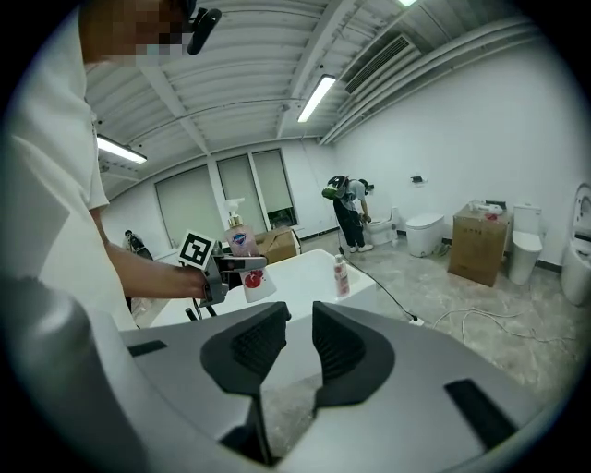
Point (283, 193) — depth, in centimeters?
Point (283, 193) sits about 348.5 centimeters away.
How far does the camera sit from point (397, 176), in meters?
It's roughly 2.110 meters from the lens.
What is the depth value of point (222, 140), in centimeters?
Looks like 254.6 centimeters.
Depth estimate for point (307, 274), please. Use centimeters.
It's roughly 112.1 centimeters from the lens.
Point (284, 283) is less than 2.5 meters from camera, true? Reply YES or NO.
YES
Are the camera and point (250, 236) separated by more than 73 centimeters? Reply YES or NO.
NO
